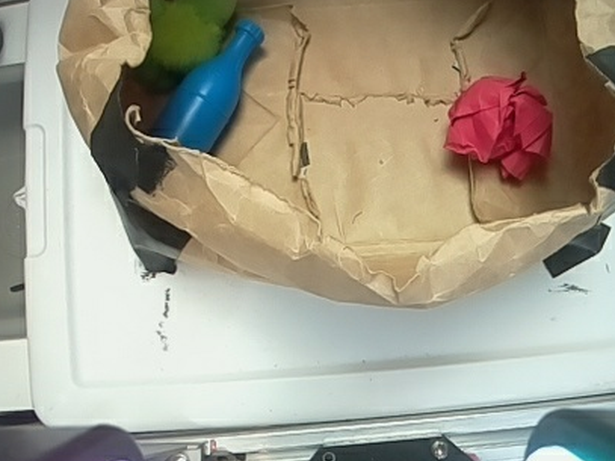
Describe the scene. An open brown bag with its sides folded down sits on a white surface, with black tape at its edges. Inside are a blue bottle, a fuzzy green object and a crumpled red wad. Parts of what looks like a gripper show along the bottom edge of the photo.
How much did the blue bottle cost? Can't tell from the photo.
Which is the closer of the two, the red wad located at (500,123) or the point at (426,133)? The red wad located at (500,123).
What's the depth to the point located at (363,349)? Around 0.281 m.
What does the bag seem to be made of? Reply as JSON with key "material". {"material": "paper"}
From the camera, how far is the point at (419,188)? Around 0.297 m.
